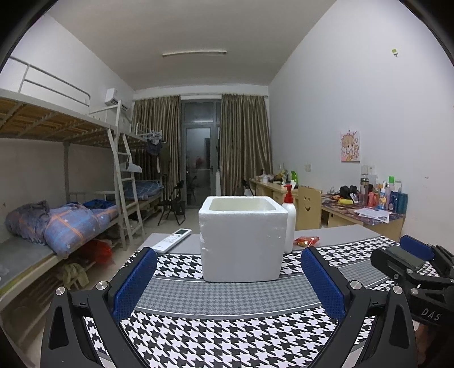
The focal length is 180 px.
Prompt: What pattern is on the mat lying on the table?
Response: Black and white houndstooth

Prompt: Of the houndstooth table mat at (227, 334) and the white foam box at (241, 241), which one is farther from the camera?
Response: I'd go with the white foam box.

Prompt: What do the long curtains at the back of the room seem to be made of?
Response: They seem to be made of fabric.

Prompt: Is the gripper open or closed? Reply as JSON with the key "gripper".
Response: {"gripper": "open"}

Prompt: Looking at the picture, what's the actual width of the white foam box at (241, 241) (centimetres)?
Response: Probably around 16.8 cm.

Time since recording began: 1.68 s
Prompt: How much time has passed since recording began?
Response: 1.68 s

